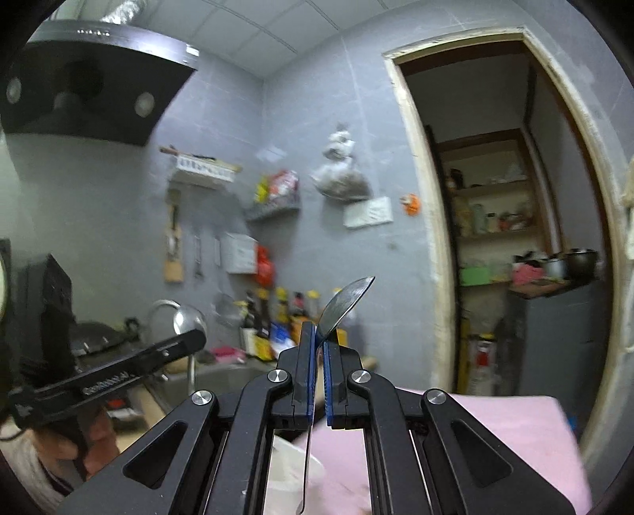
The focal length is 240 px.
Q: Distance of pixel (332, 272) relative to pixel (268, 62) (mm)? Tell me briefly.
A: Pixel (332, 272) lies at a distance from pixel (268, 62) of about 1292 millimetres.
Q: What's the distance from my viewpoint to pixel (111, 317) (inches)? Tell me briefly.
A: Pixel (111, 317) sits 22.5 inches from the camera.
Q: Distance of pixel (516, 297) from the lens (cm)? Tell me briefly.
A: In this image, the depth of pixel (516, 297) is roughly 90.6 centimetres.
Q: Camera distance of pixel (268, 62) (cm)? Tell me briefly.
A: Measured from the camera, pixel (268, 62) is 106.2 centimetres away.
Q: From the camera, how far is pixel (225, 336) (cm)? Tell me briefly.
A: From where the picture was taken, pixel (225, 336) is about 91.6 centimetres away.
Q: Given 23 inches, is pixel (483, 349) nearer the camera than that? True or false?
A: False.
